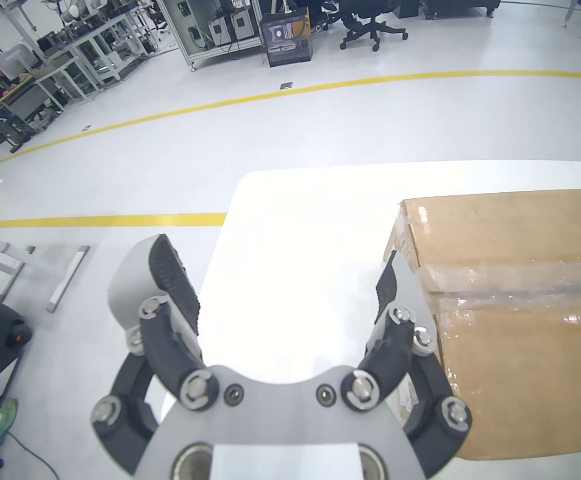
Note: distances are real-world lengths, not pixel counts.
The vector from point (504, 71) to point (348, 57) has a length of 134 cm.
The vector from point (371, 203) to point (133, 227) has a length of 161 cm.
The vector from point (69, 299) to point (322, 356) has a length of 170 cm.
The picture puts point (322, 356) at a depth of 34 cm.
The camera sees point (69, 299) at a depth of 128 cm.
